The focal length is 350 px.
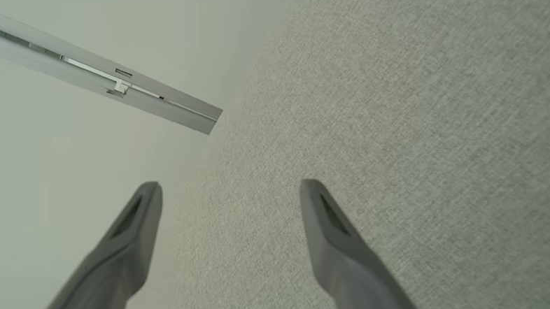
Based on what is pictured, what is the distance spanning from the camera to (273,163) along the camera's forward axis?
277 millimetres

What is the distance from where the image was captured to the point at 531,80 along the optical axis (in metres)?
0.15

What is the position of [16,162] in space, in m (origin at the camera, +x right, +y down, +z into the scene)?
(-0.604, 0.018, 0.722)

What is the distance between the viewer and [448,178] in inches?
6.43

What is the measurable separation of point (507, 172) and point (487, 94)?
36 mm

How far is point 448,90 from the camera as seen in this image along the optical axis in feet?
0.58

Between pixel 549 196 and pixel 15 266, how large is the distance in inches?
45.37

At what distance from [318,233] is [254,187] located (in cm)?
20.1

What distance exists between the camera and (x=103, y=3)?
619 millimetres

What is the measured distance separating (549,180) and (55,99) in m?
0.80

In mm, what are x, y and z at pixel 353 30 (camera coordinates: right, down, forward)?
(54, -87, 255)

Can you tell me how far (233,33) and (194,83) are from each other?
135 mm

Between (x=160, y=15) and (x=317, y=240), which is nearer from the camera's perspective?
(x=317, y=240)

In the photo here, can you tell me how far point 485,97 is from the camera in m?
0.16

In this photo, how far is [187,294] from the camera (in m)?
0.33

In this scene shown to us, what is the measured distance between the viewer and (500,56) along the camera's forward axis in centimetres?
16.3

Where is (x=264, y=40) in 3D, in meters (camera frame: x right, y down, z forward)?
(-0.012, -0.133, 0.410)

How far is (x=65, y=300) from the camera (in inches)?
2.46

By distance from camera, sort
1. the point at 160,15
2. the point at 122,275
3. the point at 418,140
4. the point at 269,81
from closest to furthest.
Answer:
the point at 122,275, the point at 418,140, the point at 269,81, the point at 160,15

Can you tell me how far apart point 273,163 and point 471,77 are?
14.3 centimetres

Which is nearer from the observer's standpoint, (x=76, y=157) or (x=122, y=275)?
(x=122, y=275)

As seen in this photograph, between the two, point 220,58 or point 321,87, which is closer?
point 321,87

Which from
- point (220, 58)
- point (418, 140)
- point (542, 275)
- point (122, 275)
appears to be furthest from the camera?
point (220, 58)
